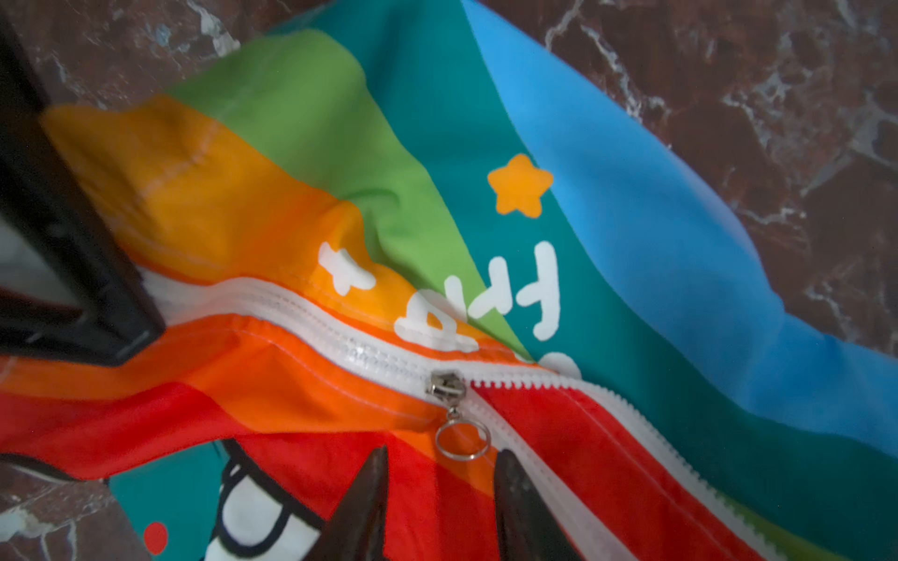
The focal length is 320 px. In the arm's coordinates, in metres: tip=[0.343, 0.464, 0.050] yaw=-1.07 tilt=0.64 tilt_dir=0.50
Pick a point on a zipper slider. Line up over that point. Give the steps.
Zipper slider: pixel (447, 386)
Spot straight below the gripper: (434, 444)
Error right in the picture ≈ 0.004 m
Error up in the picture ≈ 0.020 m
Picture right, in the arm's axes = (cos(yaw), sin(yaw)) = (cos(-1.07), sin(-1.07)) = (0.480, -0.877)
Picture up, in the arm's axes = (-sin(yaw), cos(yaw)) = (0.877, 0.480)
Move = error right * picture right + error up * picture up = 0.004 * (0.480, -0.877) + 0.020 * (0.877, 0.480) = (0.019, 0.006) m
Target = tip + move = (0.343, 0.464) + (0.019, 0.006) = (0.362, 0.470) m
Distance to move = sqrt(0.019^2 + 0.006^2) = 0.01992 m
Lined up to begin with (within 0.02 m)? 0.01992 < 0.02, so yes
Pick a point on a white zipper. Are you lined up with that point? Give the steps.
White zipper: pixel (379, 361)
Spot straight below the gripper: (434, 444)
Error right in the picture ≈ -0.018 m
Error up in the picture ≈ 0.028 m
Picture right, in the arm's axes = (cos(yaw), sin(yaw)) = (cos(-1.07), sin(-1.07)) = (0.480, -0.877)
Picture up, in the arm's axes = (-sin(yaw), cos(yaw)) = (0.877, 0.480)
Move = error right * picture right + error up * picture up = -0.018 * (0.480, -0.877) + 0.028 * (0.877, 0.480) = (0.016, 0.029) m
Target = tip + move = (0.343, 0.464) + (0.016, 0.029) = (0.359, 0.493) m
Distance to move = sqrt(0.016^2 + 0.029^2) = 0.033 m
Lined up (within 0.02 m)? 0.033 >= 0.02, so no
